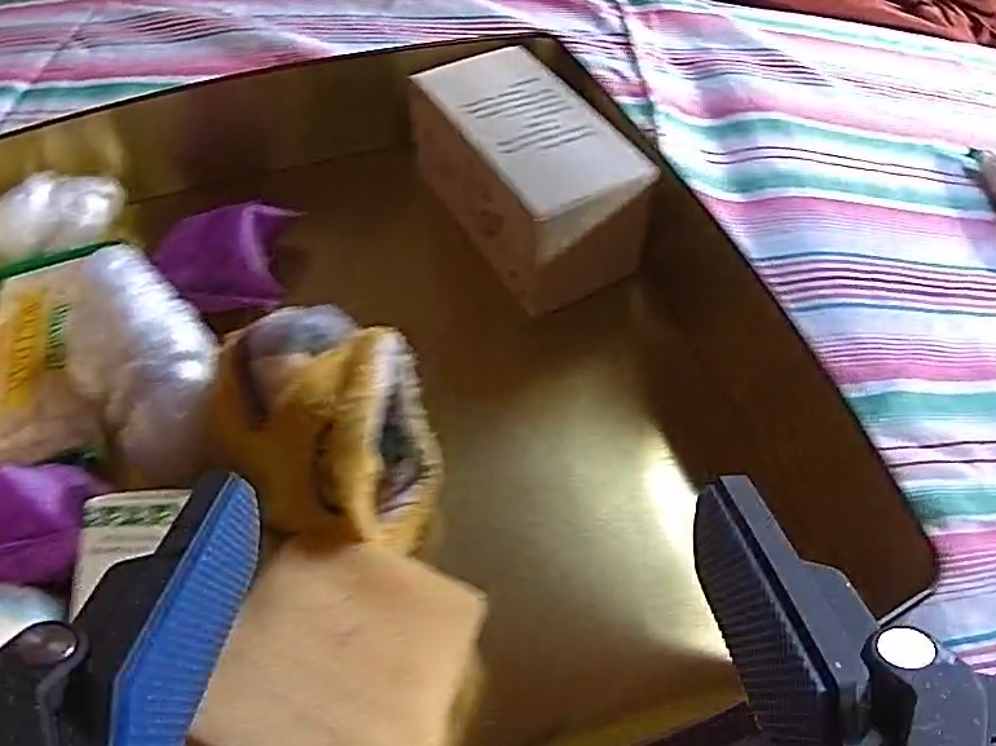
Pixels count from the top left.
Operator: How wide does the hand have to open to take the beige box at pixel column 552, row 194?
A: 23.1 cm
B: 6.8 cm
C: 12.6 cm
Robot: B
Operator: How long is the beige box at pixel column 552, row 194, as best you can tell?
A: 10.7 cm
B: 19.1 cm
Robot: A
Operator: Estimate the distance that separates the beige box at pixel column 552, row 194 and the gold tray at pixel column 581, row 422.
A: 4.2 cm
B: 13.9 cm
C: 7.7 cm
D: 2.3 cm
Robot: C
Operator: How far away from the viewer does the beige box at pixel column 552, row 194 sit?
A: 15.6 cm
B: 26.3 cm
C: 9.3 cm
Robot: B
